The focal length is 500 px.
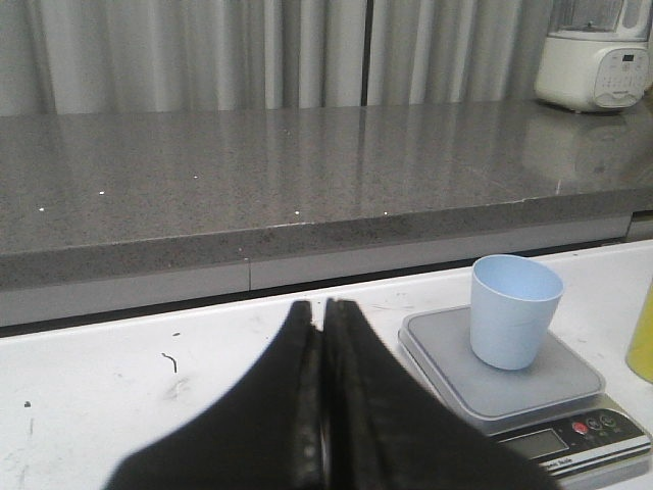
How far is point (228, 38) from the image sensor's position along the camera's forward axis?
3.521 ft

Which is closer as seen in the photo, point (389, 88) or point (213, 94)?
point (213, 94)

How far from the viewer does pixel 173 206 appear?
623mm

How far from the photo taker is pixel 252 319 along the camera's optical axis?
57.6 centimetres

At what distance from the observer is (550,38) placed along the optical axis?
4.018ft

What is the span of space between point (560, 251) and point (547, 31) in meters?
0.81

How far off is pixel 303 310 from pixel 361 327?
19 mm

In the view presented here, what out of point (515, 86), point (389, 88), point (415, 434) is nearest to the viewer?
point (415, 434)

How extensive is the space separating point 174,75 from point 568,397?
97.9 cm

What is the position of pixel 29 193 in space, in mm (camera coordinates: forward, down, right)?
(648, -37, -383)

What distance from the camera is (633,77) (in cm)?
113.8

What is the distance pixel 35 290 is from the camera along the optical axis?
53.1 cm

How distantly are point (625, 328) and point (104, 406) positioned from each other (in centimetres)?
56.0

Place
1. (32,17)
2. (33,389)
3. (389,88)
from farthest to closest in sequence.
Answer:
(389,88) > (32,17) > (33,389)

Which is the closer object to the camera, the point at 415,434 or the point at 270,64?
the point at 415,434

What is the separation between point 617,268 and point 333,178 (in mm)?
421

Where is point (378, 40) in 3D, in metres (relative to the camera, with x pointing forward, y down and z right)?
(1.179, -0.427, 0.119)

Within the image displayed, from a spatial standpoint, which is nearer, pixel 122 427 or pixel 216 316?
pixel 122 427

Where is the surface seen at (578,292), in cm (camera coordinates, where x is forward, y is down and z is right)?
(64.7, 9.0, 32.1)

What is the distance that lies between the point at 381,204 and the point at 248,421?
588 mm

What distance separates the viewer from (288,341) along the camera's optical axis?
0.334 ft

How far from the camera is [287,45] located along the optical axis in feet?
3.77

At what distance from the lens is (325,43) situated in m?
1.17
